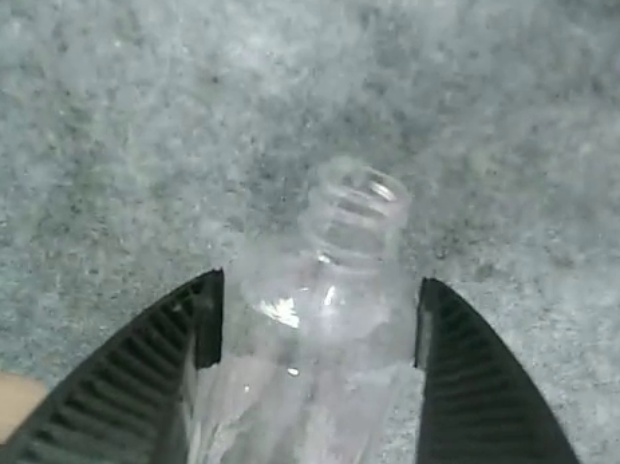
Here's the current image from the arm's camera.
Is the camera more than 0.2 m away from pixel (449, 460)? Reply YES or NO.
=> NO
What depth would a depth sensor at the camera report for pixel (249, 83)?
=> 0.132 m
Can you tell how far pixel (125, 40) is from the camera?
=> 0.128 m
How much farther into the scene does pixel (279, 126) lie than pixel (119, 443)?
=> 0.049 m
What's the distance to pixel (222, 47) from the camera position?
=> 0.128 m
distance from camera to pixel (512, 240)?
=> 0.147 m
